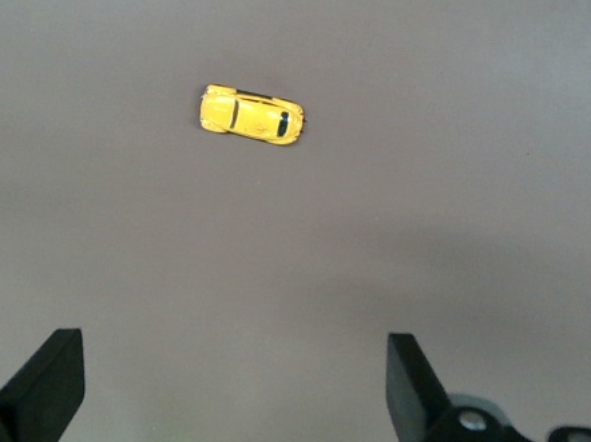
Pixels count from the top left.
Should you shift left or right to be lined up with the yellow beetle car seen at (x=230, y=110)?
left
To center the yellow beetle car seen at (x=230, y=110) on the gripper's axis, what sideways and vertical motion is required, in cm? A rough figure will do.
3 left, 6 up
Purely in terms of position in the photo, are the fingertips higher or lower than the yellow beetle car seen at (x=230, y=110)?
lower
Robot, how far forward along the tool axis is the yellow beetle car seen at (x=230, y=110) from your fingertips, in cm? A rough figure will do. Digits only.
37
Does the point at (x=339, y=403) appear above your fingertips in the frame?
no
